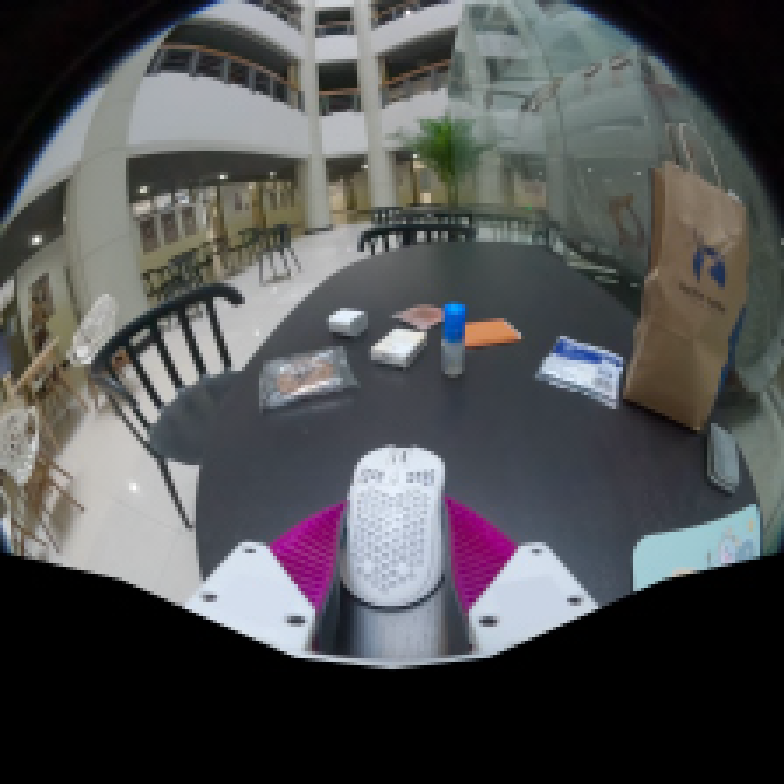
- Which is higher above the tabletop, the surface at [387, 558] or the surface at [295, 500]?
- the surface at [387, 558]
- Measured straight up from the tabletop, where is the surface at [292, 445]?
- about 0.000 metres
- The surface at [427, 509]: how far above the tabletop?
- about 0.061 metres
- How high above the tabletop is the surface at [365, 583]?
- about 0.048 metres
